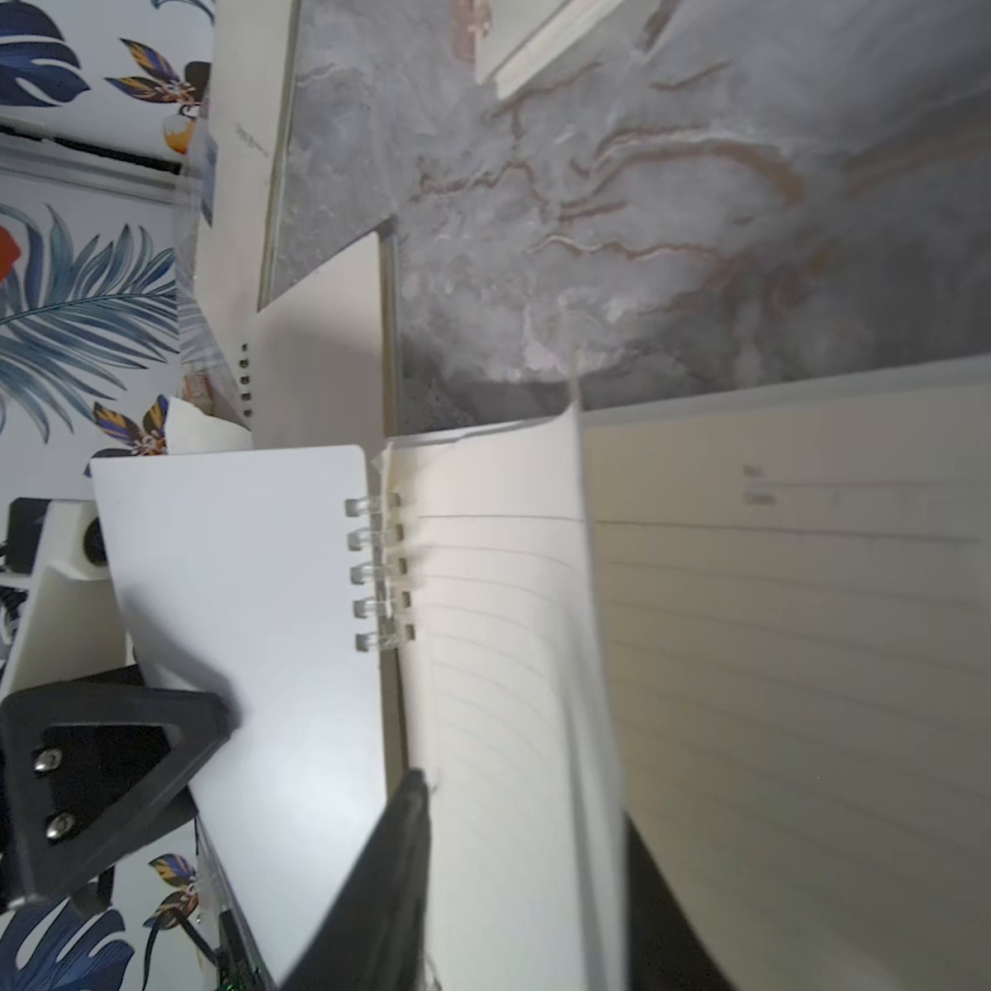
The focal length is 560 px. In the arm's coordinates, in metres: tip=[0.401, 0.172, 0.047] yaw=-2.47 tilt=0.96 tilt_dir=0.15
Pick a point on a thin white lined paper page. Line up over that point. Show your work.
Thin white lined paper page: pixel (836, 631)
Spot straight below the gripper: (657, 732)
Gap right in the picture ≈ 0.034 m
Gap up in the picture ≈ 0.029 m
Picture right, in the arm's axes = (cos(yaw), sin(yaw)) = (cos(-2.47), sin(-2.47)) = (-0.783, -0.622)
Picture up, in the arm's axes = (-sin(yaw), cos(yaw)) = (0.622, -0.783)
Move = gap right · picture right + gap up · picture up = 0.034 · (-0.783, -0.622) + 0.029 · (0.622, -0.783) = (-0.009, -0.044) m
Goal = tip + move = (0.401, 0.172) + (-0.009, -0.044) = (0.392, 0.128) m
Distance to move = √((-0.009)² + (-0.044)²) = 0.045 m
Lined up before the move (within 0.02 m)? 0.045 ≥ 0.02, so no
